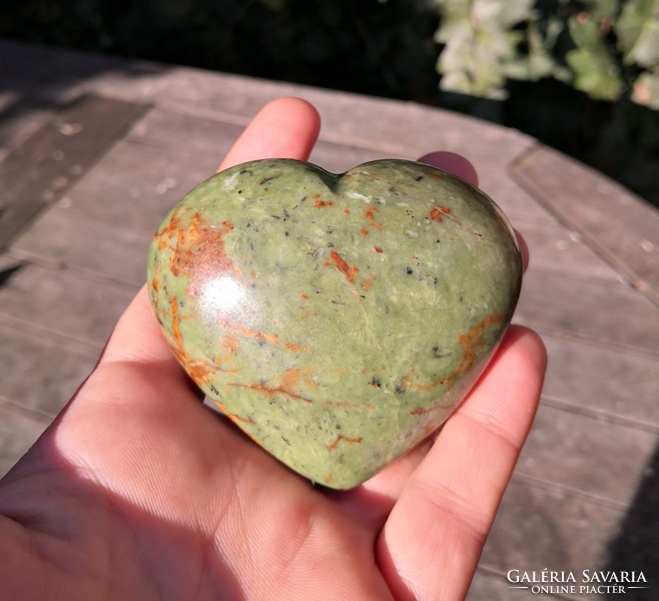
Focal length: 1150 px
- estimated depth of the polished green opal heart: 10.3 in
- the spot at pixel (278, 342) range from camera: 10.3 in
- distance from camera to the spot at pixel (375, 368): 10.4 in
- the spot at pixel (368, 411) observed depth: 10.5 in
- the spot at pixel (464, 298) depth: 10.5 in
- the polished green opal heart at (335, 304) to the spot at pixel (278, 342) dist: 0.6 in
